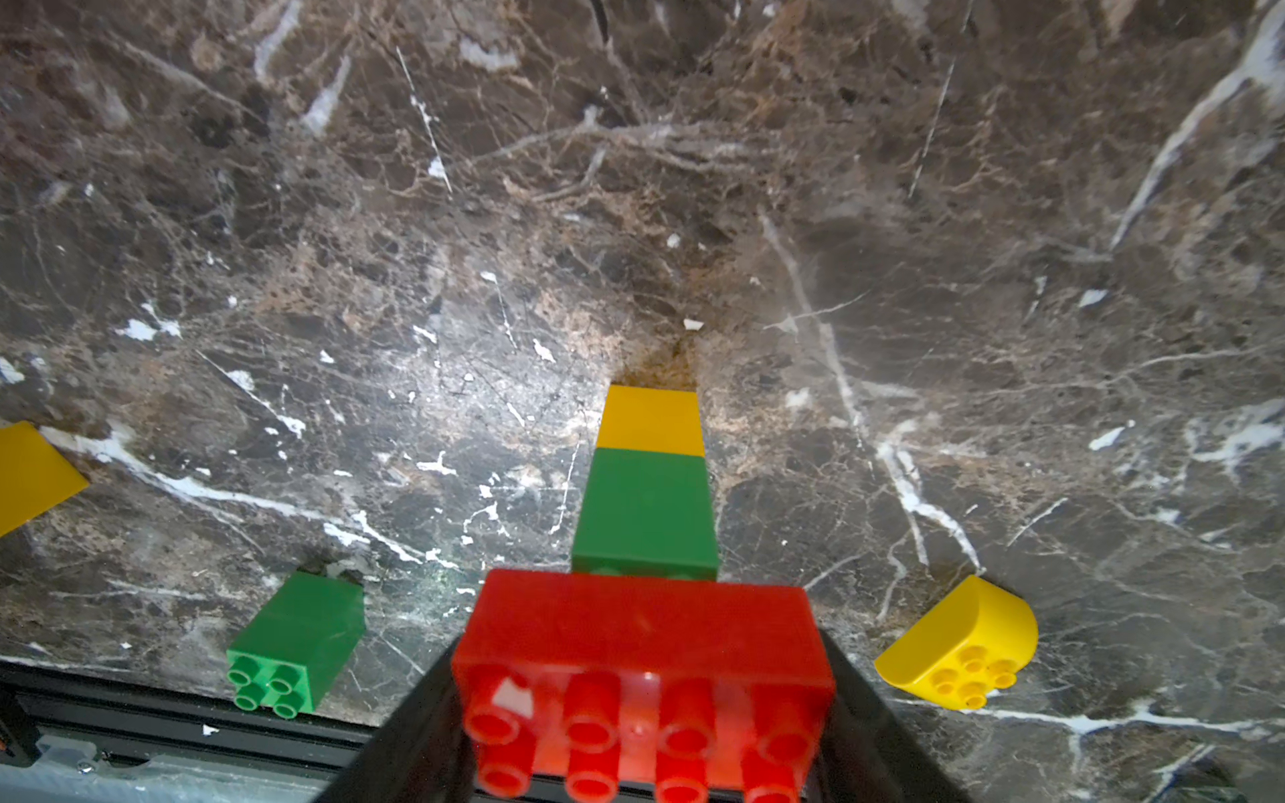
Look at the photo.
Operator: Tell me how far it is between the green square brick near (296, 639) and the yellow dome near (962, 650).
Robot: Roughly 28 centimeters.
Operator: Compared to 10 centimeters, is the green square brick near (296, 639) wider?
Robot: no
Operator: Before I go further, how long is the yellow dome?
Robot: I'd guess 6 centimeters.
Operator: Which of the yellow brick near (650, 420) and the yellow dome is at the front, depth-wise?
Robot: The yellow brick sits closer.
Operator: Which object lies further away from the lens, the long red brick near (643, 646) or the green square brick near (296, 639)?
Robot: It would be the green square brick.
